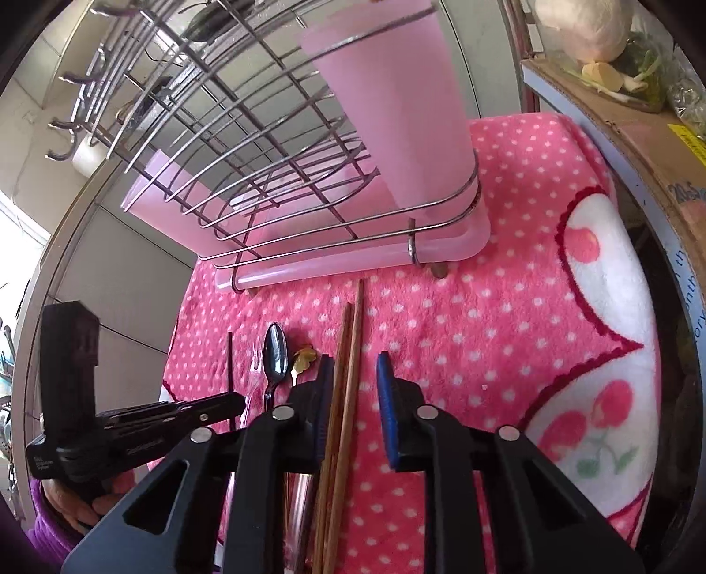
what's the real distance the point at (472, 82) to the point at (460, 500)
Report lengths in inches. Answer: About 39.4 inches.
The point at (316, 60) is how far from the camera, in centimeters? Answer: Looks like 7.5 centimeters.
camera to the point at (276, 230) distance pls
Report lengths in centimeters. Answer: The camera is 24.0 centimeters from the point at (276, 230).
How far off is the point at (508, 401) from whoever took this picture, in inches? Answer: Its depth is about 5.2 inches.
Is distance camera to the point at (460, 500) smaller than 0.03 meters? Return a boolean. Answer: false
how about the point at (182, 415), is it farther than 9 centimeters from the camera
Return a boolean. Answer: true
